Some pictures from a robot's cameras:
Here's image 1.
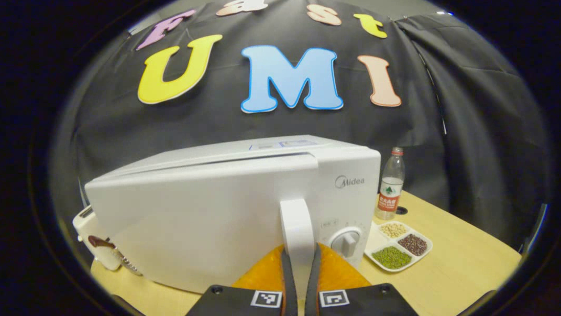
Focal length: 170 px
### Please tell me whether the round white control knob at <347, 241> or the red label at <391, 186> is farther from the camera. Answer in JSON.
{"result": "red label"}

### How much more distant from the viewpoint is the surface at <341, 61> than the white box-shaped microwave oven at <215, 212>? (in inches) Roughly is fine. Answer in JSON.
{"result_in": 16}

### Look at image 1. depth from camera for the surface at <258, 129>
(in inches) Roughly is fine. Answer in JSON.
{"result_in": 21}

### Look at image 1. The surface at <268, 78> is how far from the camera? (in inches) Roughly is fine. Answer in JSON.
{"result_in": 20}

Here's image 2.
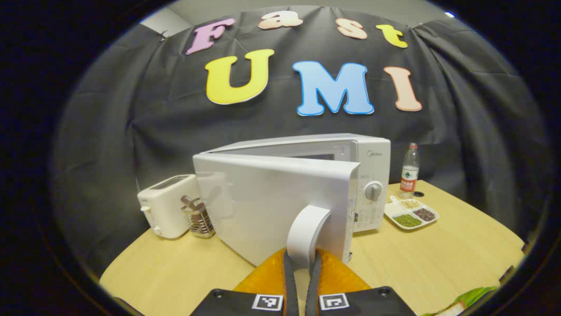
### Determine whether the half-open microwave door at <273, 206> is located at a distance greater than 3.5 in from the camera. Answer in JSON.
{"result": true}

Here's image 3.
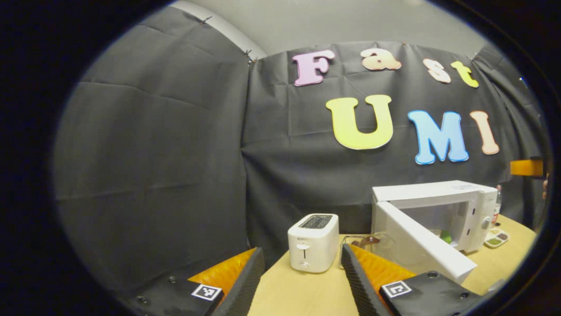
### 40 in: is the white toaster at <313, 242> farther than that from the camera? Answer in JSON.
{"result": false}

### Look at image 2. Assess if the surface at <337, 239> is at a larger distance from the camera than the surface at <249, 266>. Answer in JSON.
{"result": false}

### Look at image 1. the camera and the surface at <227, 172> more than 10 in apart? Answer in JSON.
{"result": false}

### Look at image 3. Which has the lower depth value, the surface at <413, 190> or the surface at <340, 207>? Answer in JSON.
{"result": "surface at <413, 190>"}

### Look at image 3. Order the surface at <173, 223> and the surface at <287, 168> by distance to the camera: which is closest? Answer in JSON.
{"result": "surface at <173, 223>"}

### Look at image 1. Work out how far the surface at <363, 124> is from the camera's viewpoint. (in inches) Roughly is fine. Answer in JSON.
{"result_in": 22}

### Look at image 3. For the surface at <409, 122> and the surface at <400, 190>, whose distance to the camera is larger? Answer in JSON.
{"result": "surface at <409, 122>"}

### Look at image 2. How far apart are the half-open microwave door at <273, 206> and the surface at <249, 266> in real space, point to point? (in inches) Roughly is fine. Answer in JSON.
{"result_in": 10}

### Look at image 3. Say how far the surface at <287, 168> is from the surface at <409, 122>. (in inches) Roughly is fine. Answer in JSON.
{"result_in": 27}

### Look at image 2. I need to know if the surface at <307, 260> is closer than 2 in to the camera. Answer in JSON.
{"result": false}

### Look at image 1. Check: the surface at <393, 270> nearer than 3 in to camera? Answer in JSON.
{"result": false}

